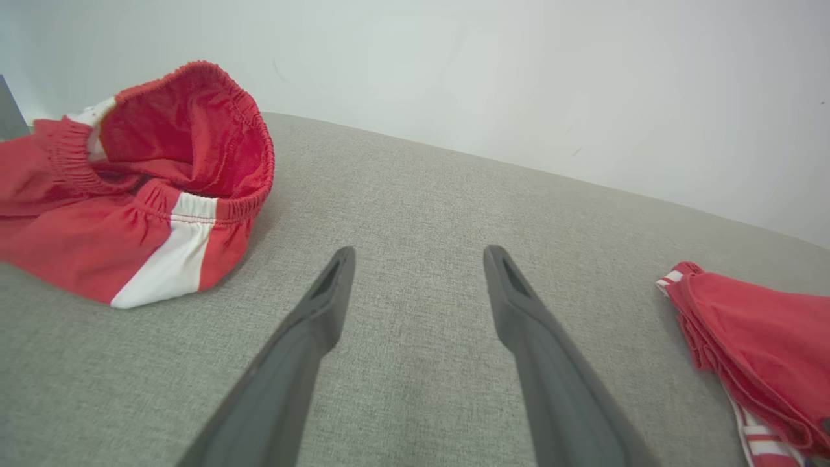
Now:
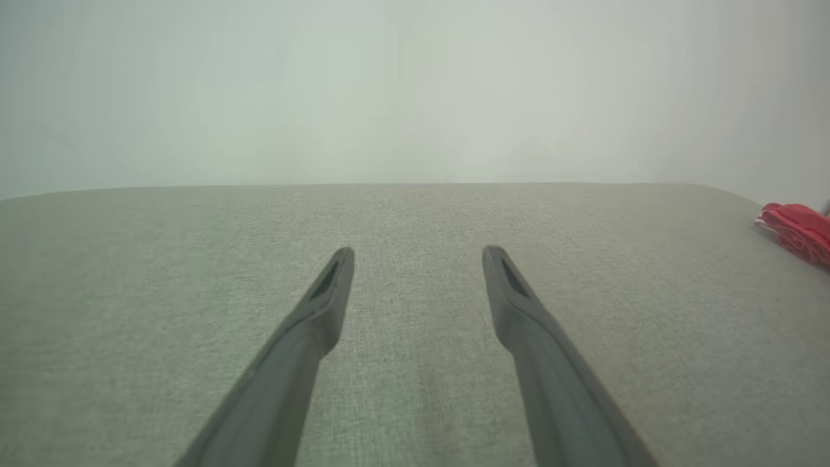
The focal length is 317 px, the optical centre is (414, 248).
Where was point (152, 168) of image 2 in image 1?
[345, 119]
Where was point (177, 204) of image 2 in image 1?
[390, 147]
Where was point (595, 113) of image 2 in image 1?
[732, 156]
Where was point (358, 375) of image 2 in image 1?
[521, 268]
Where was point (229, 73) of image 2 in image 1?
[425, 60]
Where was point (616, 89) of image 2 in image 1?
[761, 138]
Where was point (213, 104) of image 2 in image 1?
[405, 81]
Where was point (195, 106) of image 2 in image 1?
[392, 79]
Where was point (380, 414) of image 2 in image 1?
[535, 289]
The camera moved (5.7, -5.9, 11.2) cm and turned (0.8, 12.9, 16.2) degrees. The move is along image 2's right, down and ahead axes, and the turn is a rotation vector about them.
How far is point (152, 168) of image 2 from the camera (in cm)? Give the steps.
Match in image 1: (345, 119)
Lens distortion: too large to triangulate
Depth ≈ 44.9 cm
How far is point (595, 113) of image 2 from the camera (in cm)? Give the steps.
Match in image 1: (732, 156)
Lens distortion: too large to triangulate
Depth ≈ 57.2 cm
